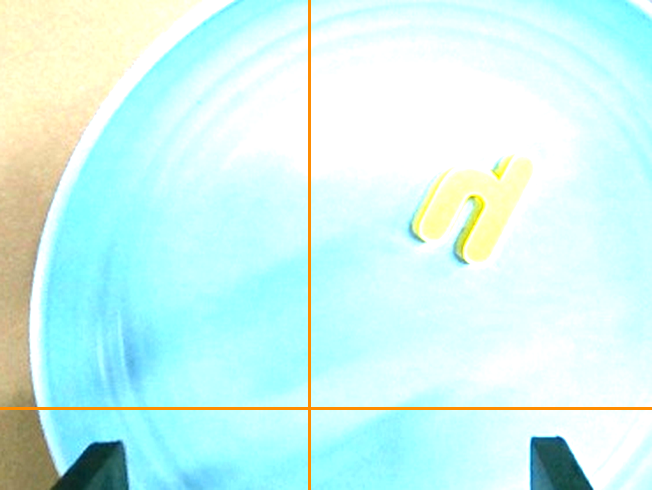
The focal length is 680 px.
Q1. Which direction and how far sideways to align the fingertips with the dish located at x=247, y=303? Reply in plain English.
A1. Close to 24 mm left.

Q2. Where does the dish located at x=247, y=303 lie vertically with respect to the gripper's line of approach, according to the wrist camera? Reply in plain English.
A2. Looks like 29 mm up.

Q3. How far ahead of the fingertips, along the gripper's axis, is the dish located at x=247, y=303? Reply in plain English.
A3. Approx. 25 mm.

